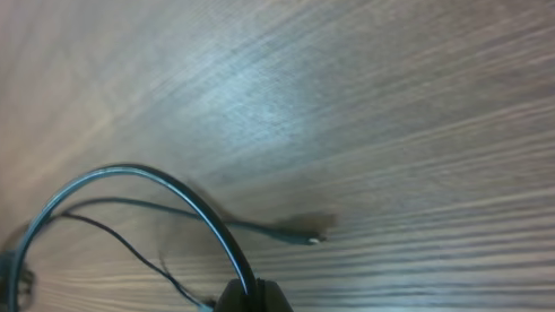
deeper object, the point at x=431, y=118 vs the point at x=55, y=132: point at x=55, y=132
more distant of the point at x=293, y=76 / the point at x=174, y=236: point at x=174, y=236
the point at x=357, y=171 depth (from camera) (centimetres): 19.3
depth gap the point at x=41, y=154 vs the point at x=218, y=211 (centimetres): 16.8
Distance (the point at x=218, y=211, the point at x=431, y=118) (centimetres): 15.5
